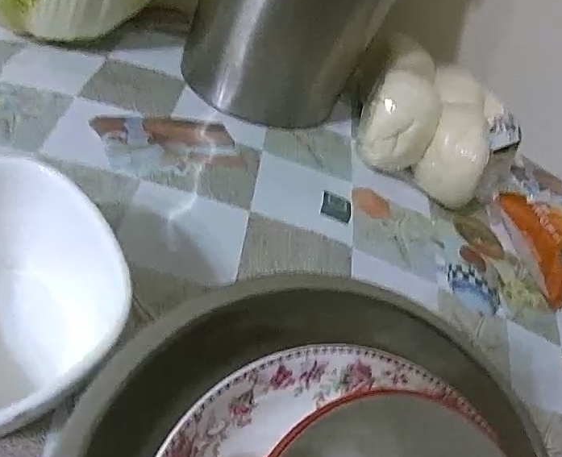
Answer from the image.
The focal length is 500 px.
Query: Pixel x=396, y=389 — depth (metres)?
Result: 0.138
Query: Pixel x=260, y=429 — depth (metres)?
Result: 0.175
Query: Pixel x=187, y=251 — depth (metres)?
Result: 0.265
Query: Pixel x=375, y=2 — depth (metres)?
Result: 0.314
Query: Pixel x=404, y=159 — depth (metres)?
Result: 0.359
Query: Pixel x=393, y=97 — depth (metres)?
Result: 0.340
